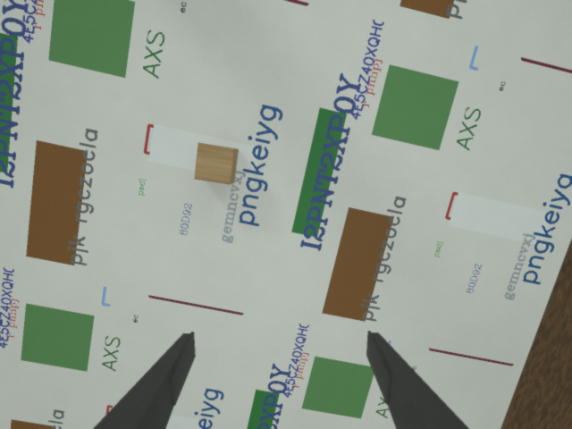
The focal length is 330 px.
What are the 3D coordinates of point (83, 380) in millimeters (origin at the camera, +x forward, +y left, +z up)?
(255, 158, -129)

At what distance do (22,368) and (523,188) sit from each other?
0.40 m

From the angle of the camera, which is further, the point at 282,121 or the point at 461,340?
the point at 461,340

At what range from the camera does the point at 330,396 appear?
263 millimetres

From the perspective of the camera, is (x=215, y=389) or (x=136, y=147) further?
(x=215, y=389)

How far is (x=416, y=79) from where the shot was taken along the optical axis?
0.22 metres

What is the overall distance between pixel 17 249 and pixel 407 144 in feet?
0.95

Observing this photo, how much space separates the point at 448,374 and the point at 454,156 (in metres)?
0.17

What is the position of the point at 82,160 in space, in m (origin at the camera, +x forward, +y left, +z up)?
(0.226, 0.141, 0.037)

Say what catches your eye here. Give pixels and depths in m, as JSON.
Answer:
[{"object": "cube", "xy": [215, 164], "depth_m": 0.206}]

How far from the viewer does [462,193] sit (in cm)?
23.8

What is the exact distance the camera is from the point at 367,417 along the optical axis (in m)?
0.27

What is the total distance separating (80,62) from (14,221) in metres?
0.12

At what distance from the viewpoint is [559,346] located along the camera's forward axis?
1274 mm

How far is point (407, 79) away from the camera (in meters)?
0.22

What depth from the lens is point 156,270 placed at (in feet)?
0.79

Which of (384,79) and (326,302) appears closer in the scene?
(384,79)

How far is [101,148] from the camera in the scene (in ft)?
0.74
